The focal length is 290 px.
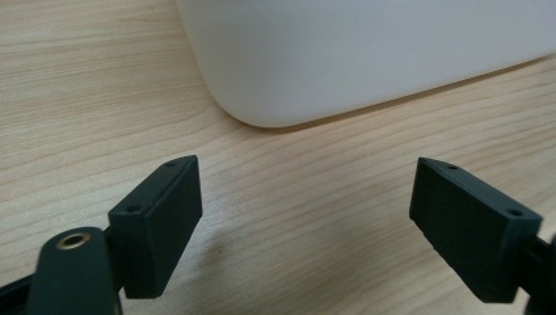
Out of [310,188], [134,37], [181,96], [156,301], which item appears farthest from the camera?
[134,37]

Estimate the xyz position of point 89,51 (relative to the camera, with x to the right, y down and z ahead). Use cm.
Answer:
(-11.5, -6.5, 17.2)

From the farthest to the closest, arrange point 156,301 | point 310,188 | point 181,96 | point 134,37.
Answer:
point 134,37 > point 181,96 > point 310,188 > point 156,301

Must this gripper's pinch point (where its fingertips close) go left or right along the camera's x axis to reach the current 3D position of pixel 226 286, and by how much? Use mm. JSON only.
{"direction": "left", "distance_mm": 30}

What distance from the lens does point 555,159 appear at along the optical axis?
0.152 m

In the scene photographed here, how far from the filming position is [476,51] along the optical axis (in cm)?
15.0

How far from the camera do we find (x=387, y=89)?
14.5cm

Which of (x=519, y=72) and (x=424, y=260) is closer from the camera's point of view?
(x=424, y=260)

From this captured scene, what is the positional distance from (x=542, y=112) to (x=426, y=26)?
0.111 metres

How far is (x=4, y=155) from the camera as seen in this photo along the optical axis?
0.433ft

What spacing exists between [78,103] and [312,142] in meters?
0.127

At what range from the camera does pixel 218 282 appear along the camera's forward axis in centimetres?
11.0

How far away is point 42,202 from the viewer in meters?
0.121

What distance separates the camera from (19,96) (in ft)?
0.494

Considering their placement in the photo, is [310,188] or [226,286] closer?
[226,286]

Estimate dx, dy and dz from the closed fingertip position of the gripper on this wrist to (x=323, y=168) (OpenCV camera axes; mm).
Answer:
(13, -2, 27)

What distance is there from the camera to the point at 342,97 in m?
0.138

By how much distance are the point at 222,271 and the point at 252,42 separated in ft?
0.291

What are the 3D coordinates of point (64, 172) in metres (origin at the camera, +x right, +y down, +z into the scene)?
(-0.098, 0.007, 0.130)

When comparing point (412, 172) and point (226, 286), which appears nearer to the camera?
point (226, 286)

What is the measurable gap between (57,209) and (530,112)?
10.08 inches

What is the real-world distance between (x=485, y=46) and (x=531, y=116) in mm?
57

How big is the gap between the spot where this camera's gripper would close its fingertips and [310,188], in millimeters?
23

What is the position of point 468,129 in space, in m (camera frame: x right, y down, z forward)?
(0.108, -0.016, 0.160)

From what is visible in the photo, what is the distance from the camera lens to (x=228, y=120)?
6.00 inches

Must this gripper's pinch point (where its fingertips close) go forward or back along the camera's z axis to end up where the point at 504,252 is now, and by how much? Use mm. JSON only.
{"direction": "back", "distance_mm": 54}
